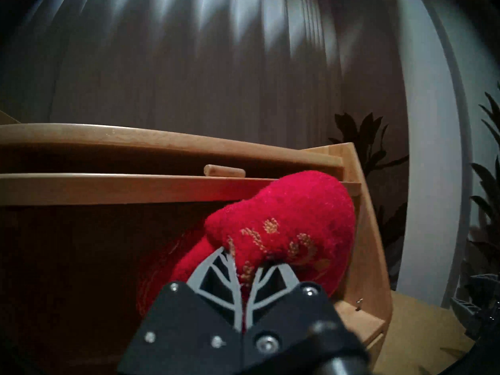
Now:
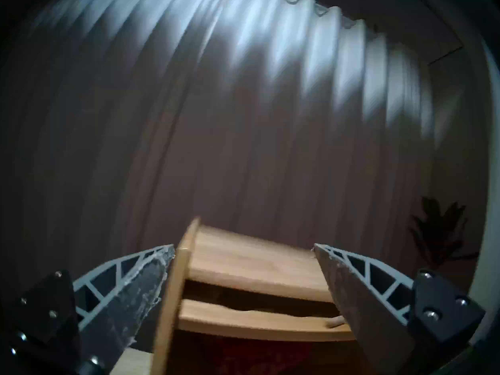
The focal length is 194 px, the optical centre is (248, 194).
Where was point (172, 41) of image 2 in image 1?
[55, 9]
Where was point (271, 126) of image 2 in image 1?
[167, 64]
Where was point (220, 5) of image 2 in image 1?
out of view
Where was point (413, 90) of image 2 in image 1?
[314, 20]
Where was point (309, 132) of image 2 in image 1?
[211, 66]
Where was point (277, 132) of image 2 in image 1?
[176, 71]
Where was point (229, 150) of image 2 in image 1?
[122, 98]
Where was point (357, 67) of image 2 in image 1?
[254, 0]
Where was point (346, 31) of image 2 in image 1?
out of view
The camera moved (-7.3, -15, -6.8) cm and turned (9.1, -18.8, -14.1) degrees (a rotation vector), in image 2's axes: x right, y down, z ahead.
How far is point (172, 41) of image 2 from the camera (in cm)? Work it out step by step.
Same point in image 1: (55, 9)
Lens distortion: too large to triangulate
Depth by eye ≈ 105.5 cm
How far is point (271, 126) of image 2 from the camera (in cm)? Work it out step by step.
Same point in image 1: (167, 64)
Lens distortion: too large to triangulate
Depth by eye ≈ 117.0 cm
